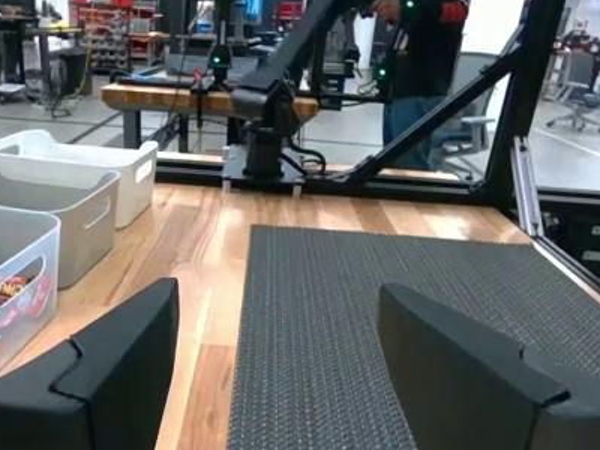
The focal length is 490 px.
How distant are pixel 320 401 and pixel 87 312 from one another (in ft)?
0.713

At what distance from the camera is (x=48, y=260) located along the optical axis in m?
0.388

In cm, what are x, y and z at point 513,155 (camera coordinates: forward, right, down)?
(76.7, 31.8, -10.5)

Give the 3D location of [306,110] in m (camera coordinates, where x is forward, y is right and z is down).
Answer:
(1.586, 0.017, -0.373)

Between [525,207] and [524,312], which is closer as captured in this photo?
[524,312]

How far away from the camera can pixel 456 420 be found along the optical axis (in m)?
0.079

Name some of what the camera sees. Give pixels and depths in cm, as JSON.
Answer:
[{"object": "table", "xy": [189, 101], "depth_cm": 161.6}]

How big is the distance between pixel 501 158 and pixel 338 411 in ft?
1.859

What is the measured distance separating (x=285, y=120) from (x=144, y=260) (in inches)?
12.82

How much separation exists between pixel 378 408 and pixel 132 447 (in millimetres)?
305

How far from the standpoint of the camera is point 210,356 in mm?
380

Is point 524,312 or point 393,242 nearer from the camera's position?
point 524,312

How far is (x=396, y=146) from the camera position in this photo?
0.779 metres

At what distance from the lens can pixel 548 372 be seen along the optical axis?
69 mm

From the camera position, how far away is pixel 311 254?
1.881 ft

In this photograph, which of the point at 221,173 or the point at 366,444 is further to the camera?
the point at 221,173

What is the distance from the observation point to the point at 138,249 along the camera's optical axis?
1.767 ft

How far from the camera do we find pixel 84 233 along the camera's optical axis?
46.1 cm
